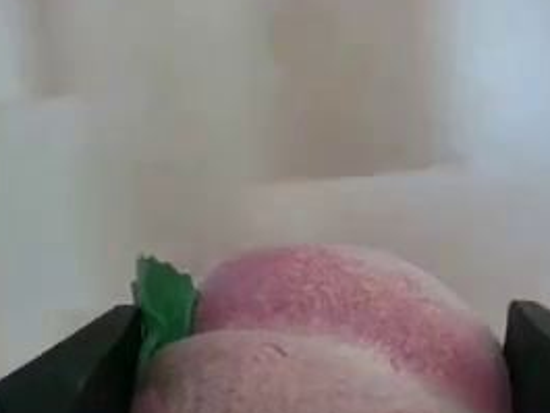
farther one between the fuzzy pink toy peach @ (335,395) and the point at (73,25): The point at (73,25).
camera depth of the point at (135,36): 16.7 cm.
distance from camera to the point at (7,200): 17.2 cm.
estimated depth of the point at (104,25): 16.7 cm.
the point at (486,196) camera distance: 16.8 cm.
